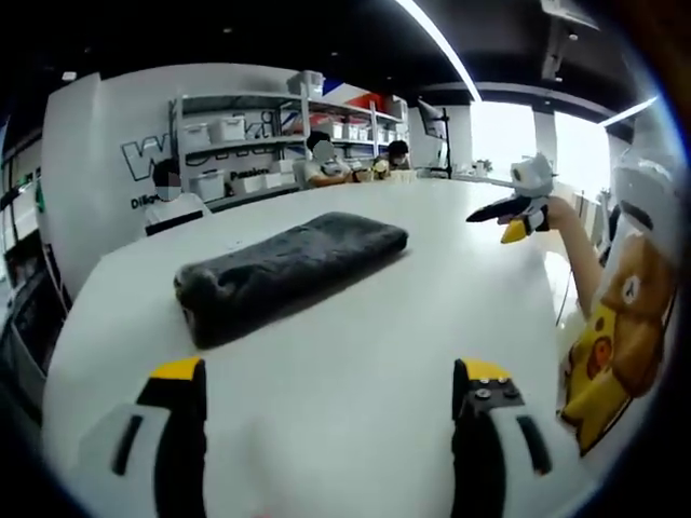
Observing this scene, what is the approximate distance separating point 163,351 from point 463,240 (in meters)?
0.55

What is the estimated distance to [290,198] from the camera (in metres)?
1.14

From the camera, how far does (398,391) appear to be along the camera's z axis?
15.1 centimetres

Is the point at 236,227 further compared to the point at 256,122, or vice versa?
the point at 256,122

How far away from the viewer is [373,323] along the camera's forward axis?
231mm

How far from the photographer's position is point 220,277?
234 millimetres

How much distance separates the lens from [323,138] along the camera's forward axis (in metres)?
1.91

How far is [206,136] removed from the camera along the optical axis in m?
1.75

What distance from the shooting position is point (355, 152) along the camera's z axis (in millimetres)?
3816

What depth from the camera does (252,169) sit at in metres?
2.51

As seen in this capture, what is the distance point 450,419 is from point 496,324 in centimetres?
13.0

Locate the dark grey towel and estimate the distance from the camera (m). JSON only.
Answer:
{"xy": [286, 275], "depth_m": 0.258}

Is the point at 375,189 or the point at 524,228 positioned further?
the point at 375,189

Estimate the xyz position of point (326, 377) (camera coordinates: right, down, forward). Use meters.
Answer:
(-0.012, 0.097, 0.171)

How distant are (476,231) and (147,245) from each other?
1.07 meters

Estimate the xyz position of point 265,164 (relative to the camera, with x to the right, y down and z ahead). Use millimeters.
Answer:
(-957, -1197, 2613)

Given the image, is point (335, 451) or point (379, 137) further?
point (379, 137)

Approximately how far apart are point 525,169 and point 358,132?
387.0cm
